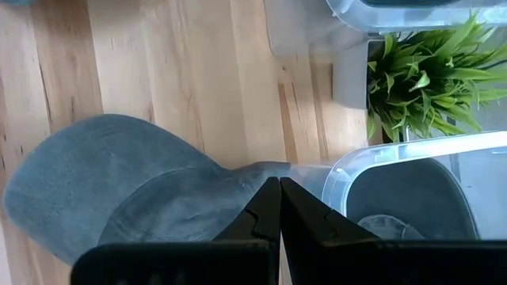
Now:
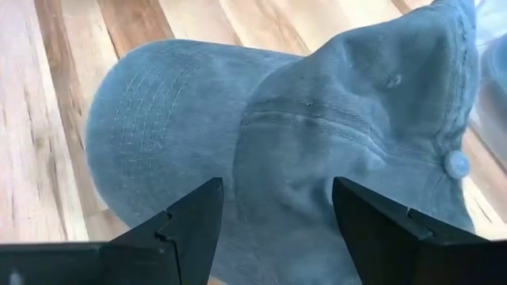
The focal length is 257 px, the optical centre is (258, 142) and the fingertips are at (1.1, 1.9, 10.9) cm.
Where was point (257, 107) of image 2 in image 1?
[119, 217]
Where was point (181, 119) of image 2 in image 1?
[74, 204]
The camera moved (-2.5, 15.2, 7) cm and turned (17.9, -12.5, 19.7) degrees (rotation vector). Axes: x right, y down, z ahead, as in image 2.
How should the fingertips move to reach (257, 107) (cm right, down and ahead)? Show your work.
Match in image 1: (119, 217)
Lens distortion: small
Corrected for the turn = (119, 217) rotated by (-17.9, 12.5, -19.7) degrees = (216, 344)
Shift in y = 344 − 107 = 237 px
Pixels from centre = 344 − 142 = 202 px
Depth = (focal length × move down − pixels from centre × move ahead) / shift = (257 × 15.2 − 202 × 7) / 237 = (3906.4 − 1414) / 237 = 2492.4 / 237 = 10.5 cm
Right of the camera = (x − centre x) × depth / focal length = (257 − 258) × 10.5 / 257 = 0.0 cm
Down from the camera = (y − centre y) × depth / focal length = (107 − 142) × 10.5 / 257 = -1.4 cm
Offset = (right, down, depth) − fingertips = (0.0, -1.4, 10.5) − (1.1, 1.9, 10.9) = (-1.1, -3.3, -0.4) cm
Between the fingers? no
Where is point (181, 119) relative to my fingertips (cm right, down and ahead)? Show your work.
Match in image 1: (74, 204)
Lens distortion: small
Corrected for the turn = (74, 204) rotated by (-17.9, 12.5, -19.7) degrees = (171, 339)
Shift in y = 339 − 119 = 220 px
Pixels from centre = 339 − 142 = 197 px
Depth = (focal length × move down − pixels from centre × move ahead) / shift = (257 × 15.2 − 197 × 7) / 220 = (3906.4 − 1379) / 220 = 2527.4 / 220 = 11.5 cm
Right of the camera = (x − centre x) × depth / focal length = (181 − 258) × 11.5 / 257 = -3.4 cm
Down from the camera = (y − centre y) × depth / focal length = (119 − 142) × 11.5 / 257 = -1.0 cm
Offset = (right, down, depth) − fingertips = (-3.4, -1.0, 11.5) − (1.1, 1.9, 10.9) = (-4.5, -2.9, 0.6) cm
Between the fingers? no
